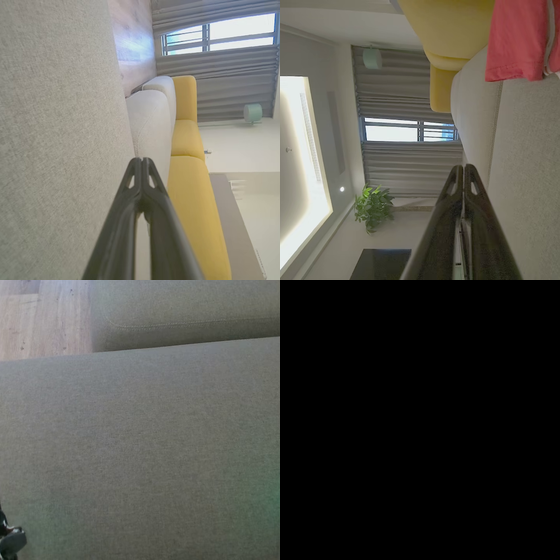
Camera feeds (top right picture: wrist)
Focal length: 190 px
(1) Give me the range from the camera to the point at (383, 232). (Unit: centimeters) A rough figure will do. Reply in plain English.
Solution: Looking through the camera, the point at (383, 232) is about 334 cm away.
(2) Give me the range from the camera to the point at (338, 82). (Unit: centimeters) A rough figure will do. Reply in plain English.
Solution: Looking through the camera, the point at (338, 82) is about 376 cm away.
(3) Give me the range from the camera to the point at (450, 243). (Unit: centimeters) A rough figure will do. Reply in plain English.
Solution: Looking through the camera, the point at (450, 243) is about 6 cm away.
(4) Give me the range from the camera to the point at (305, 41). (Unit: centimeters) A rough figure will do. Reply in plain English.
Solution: Looking through the camera, the point at (305, 41) is about 297 cm away.
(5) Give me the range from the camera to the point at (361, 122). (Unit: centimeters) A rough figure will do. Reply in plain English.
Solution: Looking through the camera, the point at (361, 122) is about 406 cm away.
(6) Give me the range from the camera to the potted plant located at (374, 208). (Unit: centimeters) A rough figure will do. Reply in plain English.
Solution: Looking through the camera, the potted plant located at (374, 208) is about 343 cm away.
